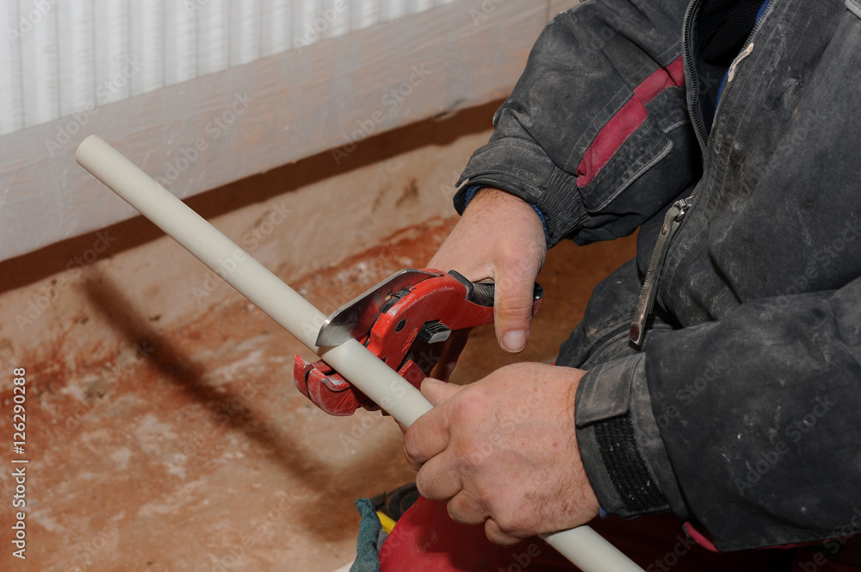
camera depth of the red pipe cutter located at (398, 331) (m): 0.71
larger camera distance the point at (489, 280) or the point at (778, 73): point at (489, 280)
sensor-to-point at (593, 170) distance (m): 0.81
